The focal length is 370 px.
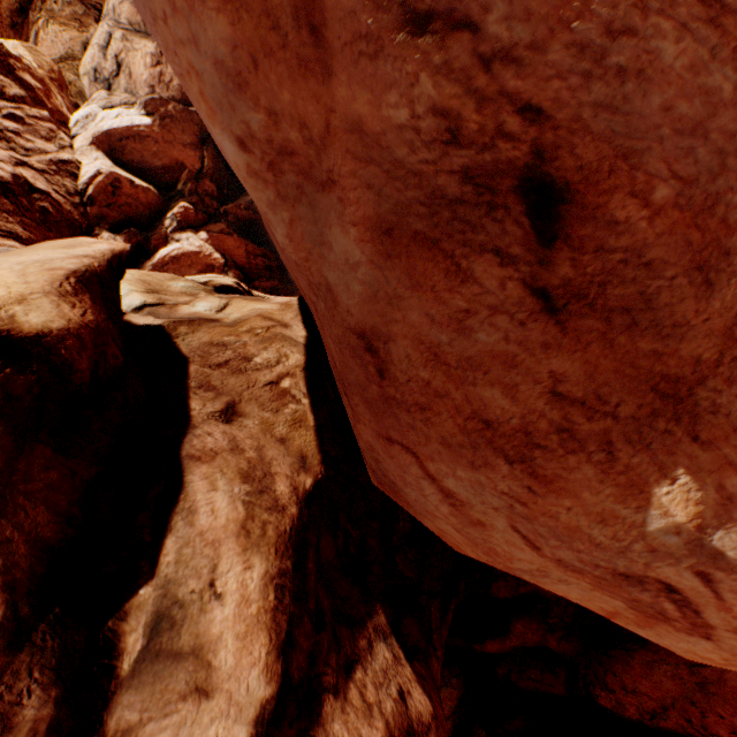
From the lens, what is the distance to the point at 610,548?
10.4 ft

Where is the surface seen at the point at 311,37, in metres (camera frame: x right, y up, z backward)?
(-0.38, 2.18, -2.43)

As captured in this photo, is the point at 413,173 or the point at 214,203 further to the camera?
the point at 214,203

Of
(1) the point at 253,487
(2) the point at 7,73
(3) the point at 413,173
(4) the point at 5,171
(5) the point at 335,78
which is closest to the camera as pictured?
(5) the point at 335,78

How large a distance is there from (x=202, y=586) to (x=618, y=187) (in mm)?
5567

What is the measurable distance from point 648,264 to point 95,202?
75.5 ft

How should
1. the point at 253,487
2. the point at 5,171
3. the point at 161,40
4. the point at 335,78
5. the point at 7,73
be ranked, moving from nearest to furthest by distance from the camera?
1. the point at 335,78
2. the point at 161,40
3. the point at 253,487
4. the point at 5,171
5. the point at 7,73

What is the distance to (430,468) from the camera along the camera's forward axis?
4.00m

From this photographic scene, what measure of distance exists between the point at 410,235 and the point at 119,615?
16.8 ft

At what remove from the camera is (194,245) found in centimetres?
1936

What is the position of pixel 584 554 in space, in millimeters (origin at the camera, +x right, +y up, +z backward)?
(1936, -1668, -3305)

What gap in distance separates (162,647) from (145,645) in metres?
0.21

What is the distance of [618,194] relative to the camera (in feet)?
7.47

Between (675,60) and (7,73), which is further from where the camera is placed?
(7,73)

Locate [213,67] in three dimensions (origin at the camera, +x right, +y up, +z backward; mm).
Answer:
(-1314, 2555, -3127)

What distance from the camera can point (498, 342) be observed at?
3.14 metres

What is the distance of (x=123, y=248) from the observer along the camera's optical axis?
240 inches

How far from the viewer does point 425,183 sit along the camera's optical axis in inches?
113

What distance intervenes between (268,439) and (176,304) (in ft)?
13.7

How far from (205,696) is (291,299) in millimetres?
7388

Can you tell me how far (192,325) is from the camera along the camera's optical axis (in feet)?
24.5

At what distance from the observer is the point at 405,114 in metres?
2.37

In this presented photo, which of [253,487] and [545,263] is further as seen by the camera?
[253,487]
